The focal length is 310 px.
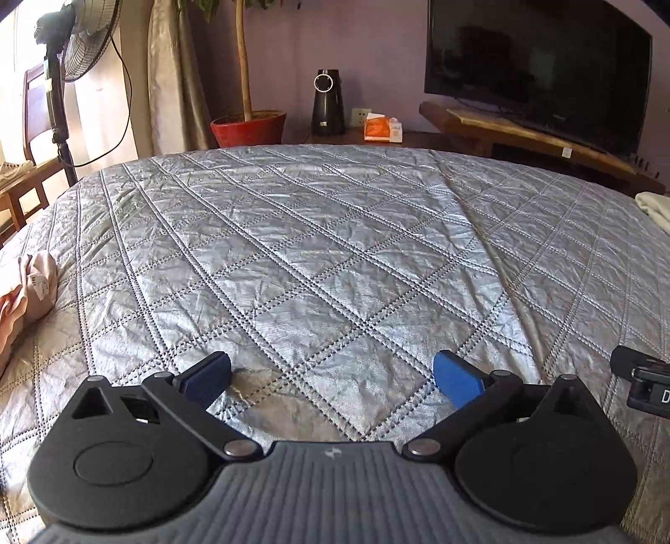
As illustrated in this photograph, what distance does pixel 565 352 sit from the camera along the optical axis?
0.176 meters

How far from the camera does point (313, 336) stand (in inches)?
7.50

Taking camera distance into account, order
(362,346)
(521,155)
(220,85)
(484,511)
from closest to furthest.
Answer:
(484,511) → (362,346) → (521,155) → (220,85)

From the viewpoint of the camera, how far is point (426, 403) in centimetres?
15.1

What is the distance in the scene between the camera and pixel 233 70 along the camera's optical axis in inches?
39.71

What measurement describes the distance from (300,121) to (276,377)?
1401 millimetres

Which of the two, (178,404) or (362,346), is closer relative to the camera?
(178,404)

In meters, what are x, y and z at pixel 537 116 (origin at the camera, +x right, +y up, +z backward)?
(0.734, 0.597, -0.827)

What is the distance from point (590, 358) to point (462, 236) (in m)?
0.170

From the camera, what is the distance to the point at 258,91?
4.096 feet

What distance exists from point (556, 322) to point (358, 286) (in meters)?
0.162

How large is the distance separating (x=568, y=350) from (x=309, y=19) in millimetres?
1473

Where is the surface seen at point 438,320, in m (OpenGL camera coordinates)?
(0.071, -0.025, -0.201)

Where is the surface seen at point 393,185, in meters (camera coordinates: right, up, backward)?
(0.079, 0.128, -0.390)

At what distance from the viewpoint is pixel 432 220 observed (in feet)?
1.030

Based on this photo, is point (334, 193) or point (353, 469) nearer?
point (353, 469)

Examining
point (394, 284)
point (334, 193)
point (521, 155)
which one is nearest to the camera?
point (394, 284)

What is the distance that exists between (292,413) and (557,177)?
63.9 cm

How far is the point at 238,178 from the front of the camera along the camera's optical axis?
41.4 centimetres

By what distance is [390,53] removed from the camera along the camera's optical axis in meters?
1.048

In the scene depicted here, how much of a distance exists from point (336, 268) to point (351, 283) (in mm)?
22

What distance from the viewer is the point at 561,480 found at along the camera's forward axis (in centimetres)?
3.9

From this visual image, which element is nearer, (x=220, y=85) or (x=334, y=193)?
(x=334, y=193)
